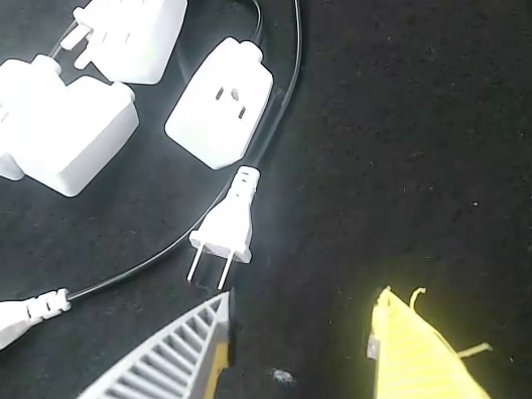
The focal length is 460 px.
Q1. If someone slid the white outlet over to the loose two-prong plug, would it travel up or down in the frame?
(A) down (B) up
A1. A

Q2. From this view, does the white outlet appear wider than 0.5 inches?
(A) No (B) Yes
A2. B

